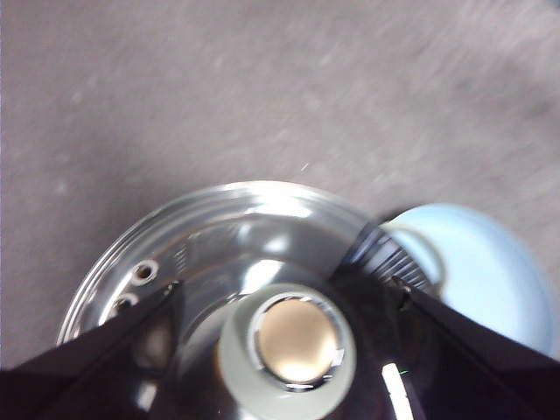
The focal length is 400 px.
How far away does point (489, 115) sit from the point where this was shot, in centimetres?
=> 58.1
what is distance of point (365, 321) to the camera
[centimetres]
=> 31.0
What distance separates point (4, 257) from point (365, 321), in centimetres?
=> 33.4
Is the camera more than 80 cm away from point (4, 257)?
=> No.
